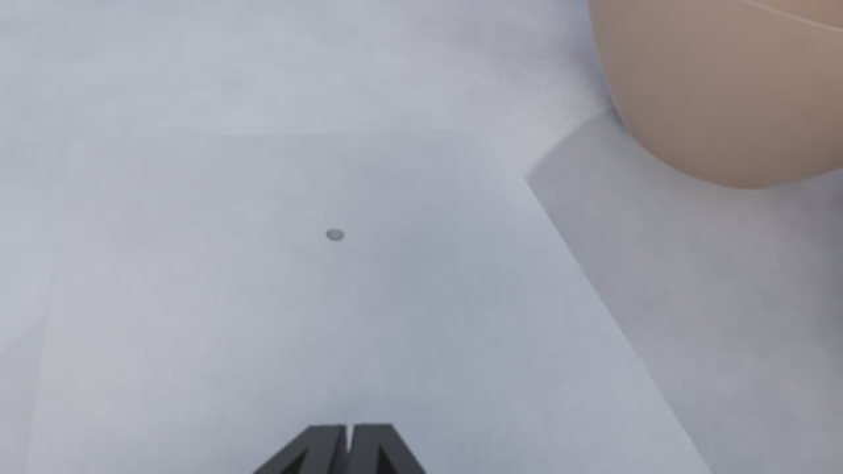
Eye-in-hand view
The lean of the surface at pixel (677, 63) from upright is 19 deg.
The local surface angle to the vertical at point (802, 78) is 12 deg.
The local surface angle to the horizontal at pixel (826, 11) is 69 deg.
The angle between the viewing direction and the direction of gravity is 49 deg.
